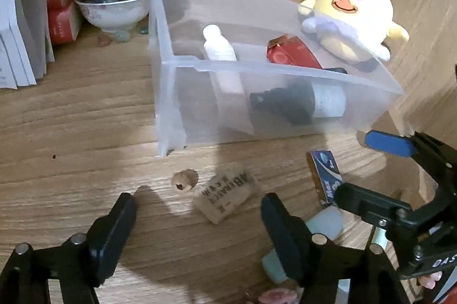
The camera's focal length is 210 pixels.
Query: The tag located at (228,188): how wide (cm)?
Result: 2.4
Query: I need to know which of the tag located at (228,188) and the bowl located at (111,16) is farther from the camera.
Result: bowl
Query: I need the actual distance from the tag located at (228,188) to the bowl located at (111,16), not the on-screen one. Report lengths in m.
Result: 0.210
